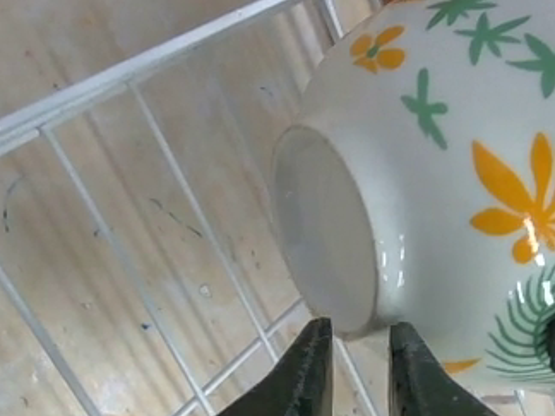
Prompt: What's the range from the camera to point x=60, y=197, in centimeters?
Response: It's roughly 21.7 cm from the lens.

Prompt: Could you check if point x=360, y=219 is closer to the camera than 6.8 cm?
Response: Nope

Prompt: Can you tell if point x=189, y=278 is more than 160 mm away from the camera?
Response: Yep

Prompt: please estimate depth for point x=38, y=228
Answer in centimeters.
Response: Point x=38, y=228 sits about 21.2 cm away.

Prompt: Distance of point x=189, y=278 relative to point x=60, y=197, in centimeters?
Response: Approximately 5.2 cm.

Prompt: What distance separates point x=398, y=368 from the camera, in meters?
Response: 0.113 m or so.

